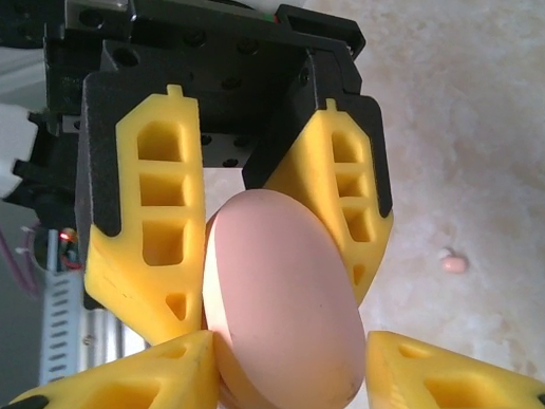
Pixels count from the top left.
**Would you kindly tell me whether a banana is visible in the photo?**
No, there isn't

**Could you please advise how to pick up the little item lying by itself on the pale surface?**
Pinch it gently with the fingertips so that it doesn't slip or roll away.

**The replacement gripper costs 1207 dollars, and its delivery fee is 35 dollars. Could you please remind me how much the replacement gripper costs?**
1207 dollars

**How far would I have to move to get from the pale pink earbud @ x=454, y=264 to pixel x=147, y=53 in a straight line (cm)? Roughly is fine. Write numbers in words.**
thirty-four centimetres

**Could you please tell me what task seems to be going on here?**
Gripping a smooth pink object

